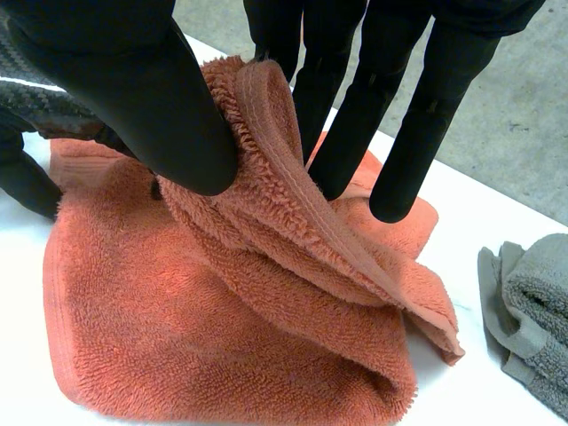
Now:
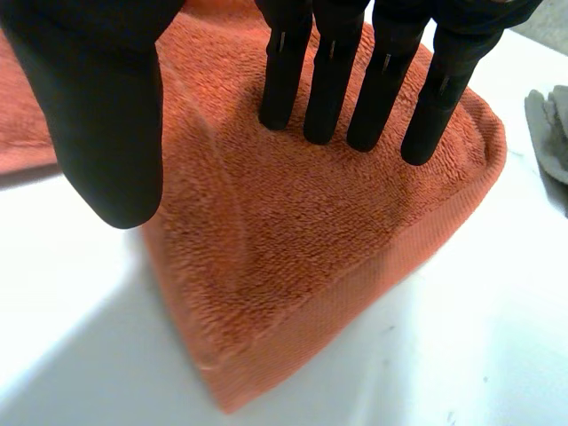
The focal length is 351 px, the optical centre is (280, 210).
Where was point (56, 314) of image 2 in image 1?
out of view
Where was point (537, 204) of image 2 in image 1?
[477, 357]
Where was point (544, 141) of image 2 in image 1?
[489, 296]
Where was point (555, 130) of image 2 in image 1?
[498, 286]
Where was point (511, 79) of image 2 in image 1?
[469, 232]
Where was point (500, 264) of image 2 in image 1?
[440, 415]
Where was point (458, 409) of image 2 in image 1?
out of view
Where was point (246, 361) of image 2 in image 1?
out of view
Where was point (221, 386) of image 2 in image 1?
out of view
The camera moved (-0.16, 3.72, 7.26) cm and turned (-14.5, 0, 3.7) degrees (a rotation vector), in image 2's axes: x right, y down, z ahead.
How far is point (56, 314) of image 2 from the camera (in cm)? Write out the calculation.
Same point in image 1: out of view, so can't triangulate
Depth ≈ 10.7 cm
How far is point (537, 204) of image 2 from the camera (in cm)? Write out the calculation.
Same point in image 1: (477, 357)
Lens distortion: small
With the camera's turn undone = (477, 357) rotated by (14.5, 0, -3.7) degrees = (470, 249)
Shift in x = 470 - 537 = -67 px
Pixels from centre = 470 - 280 = 190 px
Depth = (focal length × move right - pixels from centre × move ahead) / shift = (351 × (-0.16) - 190 × 7.26) / (-67) = (-56.16 - 1379.4) / (-67) = -1435.56 / (-67) = 21.4 cm
